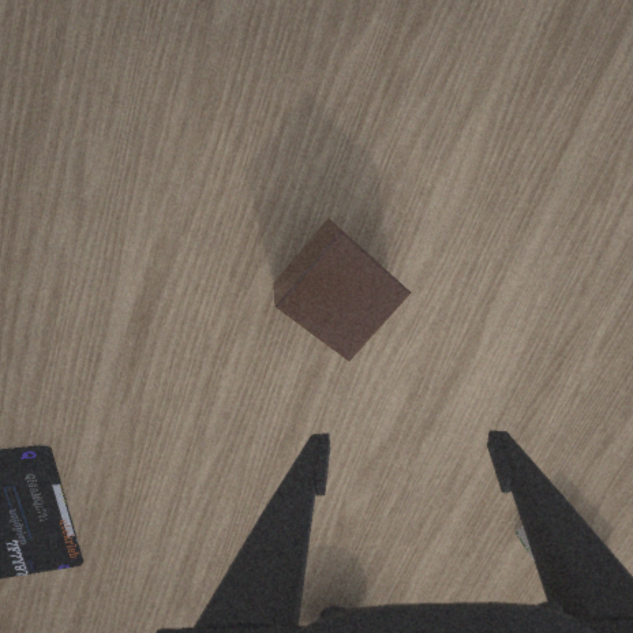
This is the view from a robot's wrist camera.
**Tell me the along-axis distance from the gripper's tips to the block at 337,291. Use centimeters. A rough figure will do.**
About 8 centimeters along the axis.

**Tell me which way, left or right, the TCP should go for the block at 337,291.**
I'm going with left.

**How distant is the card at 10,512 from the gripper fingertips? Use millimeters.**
Something like 245 millimeters.

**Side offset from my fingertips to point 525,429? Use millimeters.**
Roughly 97 millimeters right.

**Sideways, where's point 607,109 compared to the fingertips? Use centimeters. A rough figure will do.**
Maybe 12 centimeters right.

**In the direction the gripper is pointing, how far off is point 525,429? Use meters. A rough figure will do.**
It's 0.13 meters.

